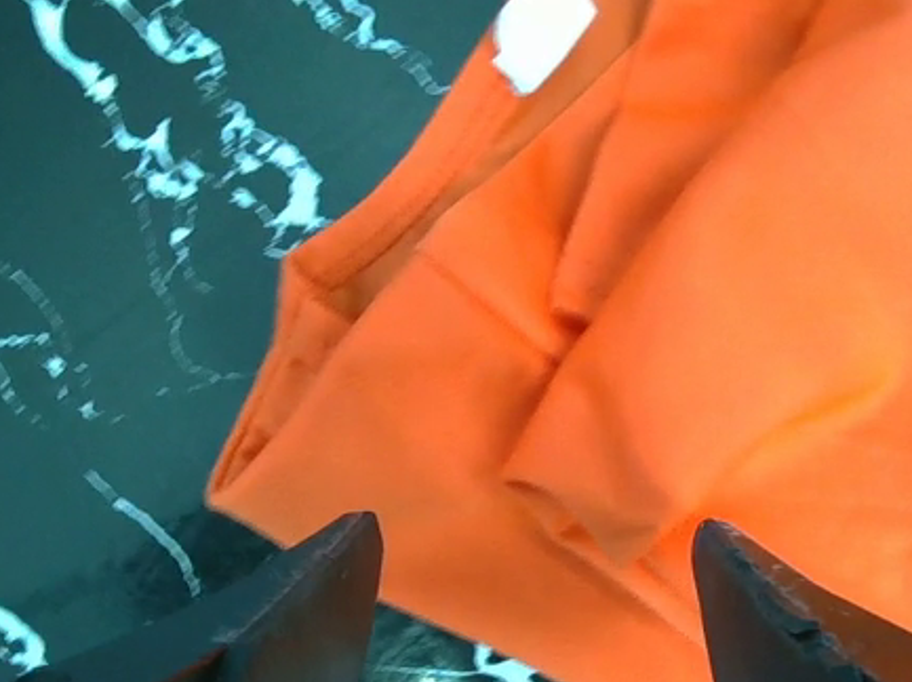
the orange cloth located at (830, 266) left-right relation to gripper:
right
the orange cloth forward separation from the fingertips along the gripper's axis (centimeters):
5
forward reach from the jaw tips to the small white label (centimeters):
12
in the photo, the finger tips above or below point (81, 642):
above
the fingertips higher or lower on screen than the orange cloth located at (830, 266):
lower
